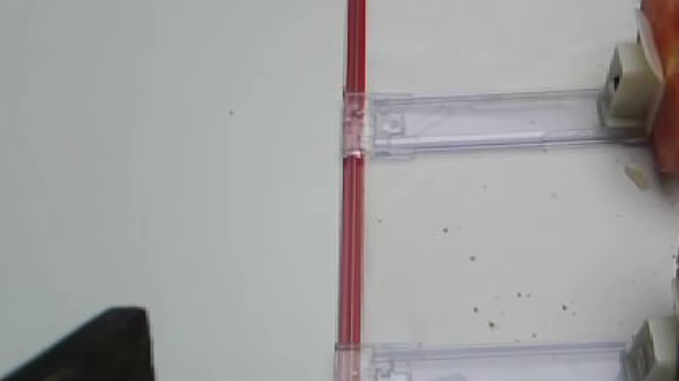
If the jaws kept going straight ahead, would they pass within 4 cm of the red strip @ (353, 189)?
no
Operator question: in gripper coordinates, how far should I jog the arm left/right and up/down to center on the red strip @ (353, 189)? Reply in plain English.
In the end effector's frame, pointing the fingers straight at the red strip @ (353, 189) calls for a shift of 26 mm left and 74 mm down.
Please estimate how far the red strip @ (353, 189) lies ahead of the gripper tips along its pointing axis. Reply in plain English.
Projected onto the approach axis, the distance from the fingertips to the red strip @ (353, 189) comes to 248 mm.
